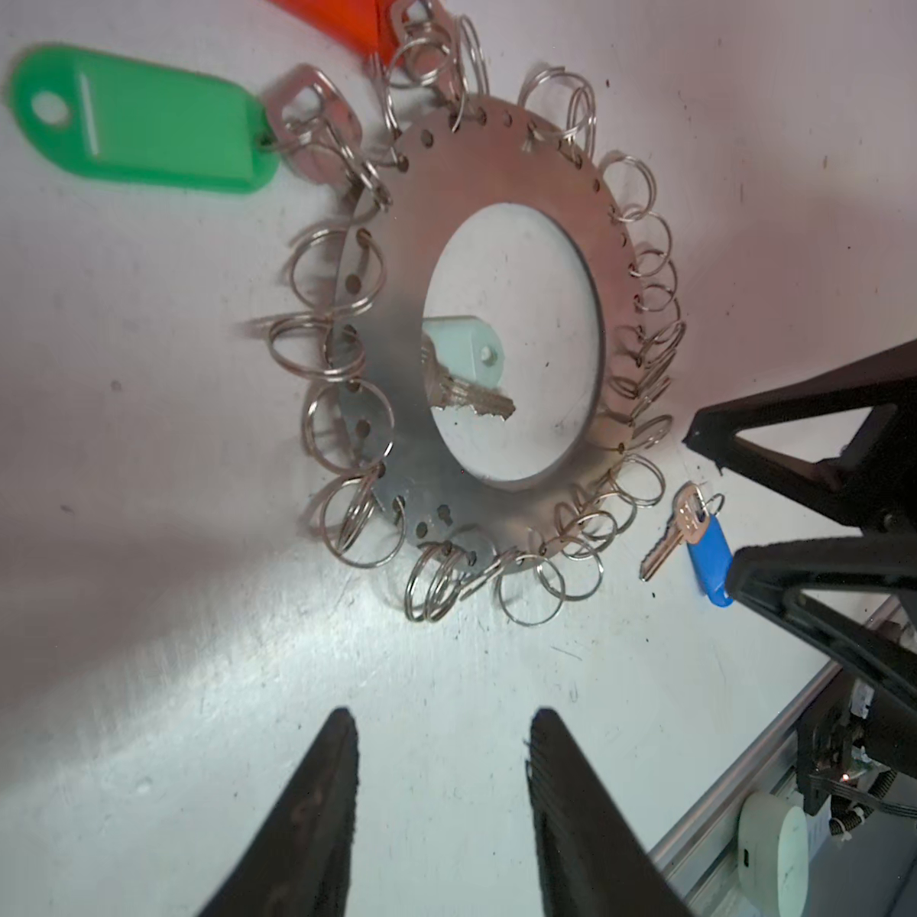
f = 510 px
> Are my fingertips within 8 inches of the green-tagged key at (121,119)?
yes
